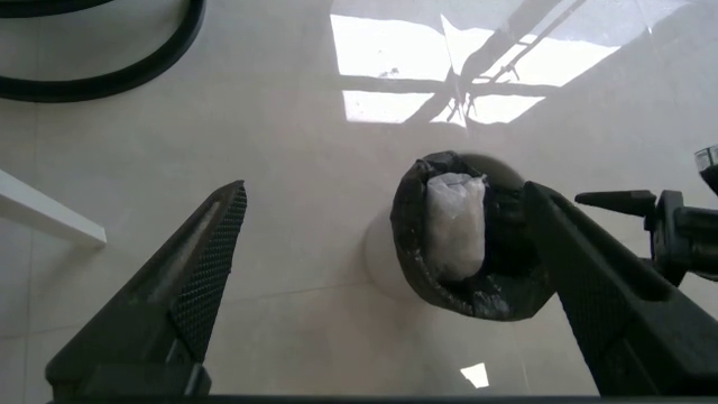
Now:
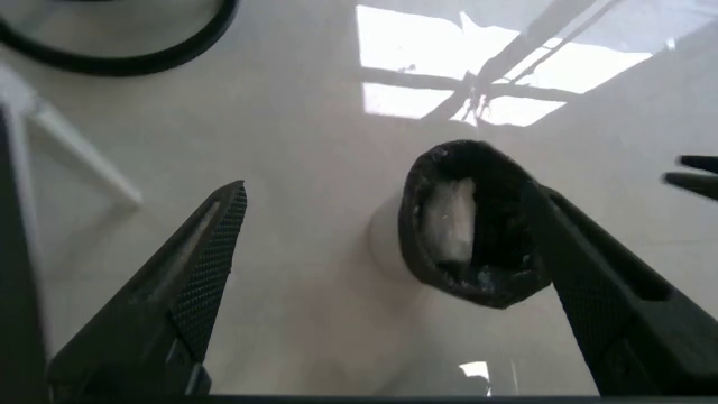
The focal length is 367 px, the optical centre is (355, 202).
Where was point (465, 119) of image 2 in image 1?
[450, 120]
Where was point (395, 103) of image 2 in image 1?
[378, 110]
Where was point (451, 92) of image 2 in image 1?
[432, 94]
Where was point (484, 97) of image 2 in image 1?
[468, 95]
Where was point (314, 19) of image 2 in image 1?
[286, 27]
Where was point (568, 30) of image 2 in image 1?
[543, 25]
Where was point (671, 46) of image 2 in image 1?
[650, 32]
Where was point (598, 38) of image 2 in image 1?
[578, 30]
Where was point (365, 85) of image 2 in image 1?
[345, 93]
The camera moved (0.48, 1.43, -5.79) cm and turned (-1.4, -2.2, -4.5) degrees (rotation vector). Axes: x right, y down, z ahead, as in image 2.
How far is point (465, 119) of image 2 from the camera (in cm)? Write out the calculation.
In image 1: (450, 120)
Lens distortion: small
With the camera's turn undone = (450, 120) rotated by (1.4, 2.2, 4.5) degrees = (472, 118)
Shift in x = 472 - 465 = 7 px, too small to triangulate
Estimated depth ≈ 90.6 cm
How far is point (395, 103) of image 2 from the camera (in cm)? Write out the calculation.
In image 1: (378, 110)
Lens distortion: small
With the camera's turn undone = (378, 110) rotated by (1.4, 2.2, 4.5) degrees = (400, 103)
Shift in x = 400 - 395 = 5 px, too small to triangulate
Estimated depth ≈ 86.4 cm
